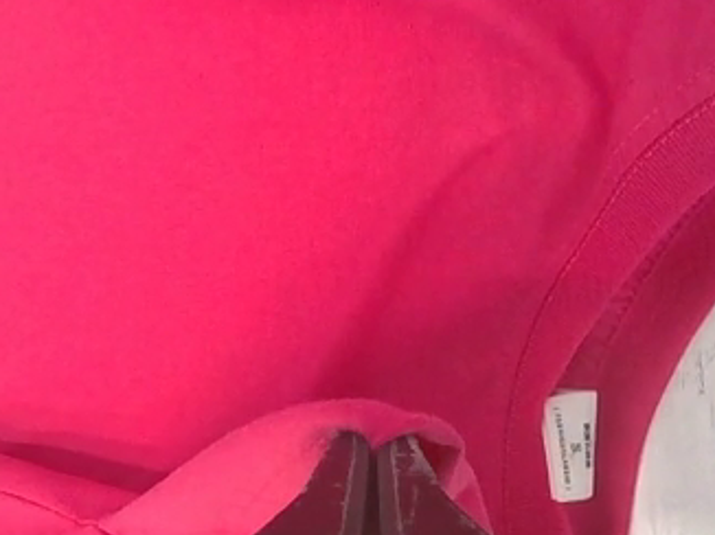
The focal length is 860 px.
Report the depth value at the spot at pixel [446, 183]. I need it in cm.
Answer:
Approx. 24.0 centimetres
Report the depth value at the spot at pixel [382, 340]. I need it in cm.
Answer:
Approx. 25.2 centimetres
Report the depth value at the spot at pixel [64, 128]. I need it in cm.
Answer:
Approx. 31.4 centimetres
Report the depth value at the spot at pixel [674, 373]. I need it in cm.
Answer:
Approx. 21.3 centimetres
